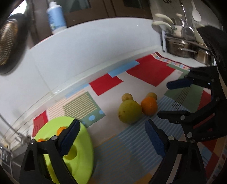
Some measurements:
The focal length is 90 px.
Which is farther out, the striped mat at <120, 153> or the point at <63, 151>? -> The striped mat at <120, 153>
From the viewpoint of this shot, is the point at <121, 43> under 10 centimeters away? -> No
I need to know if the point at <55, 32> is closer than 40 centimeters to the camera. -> Yes
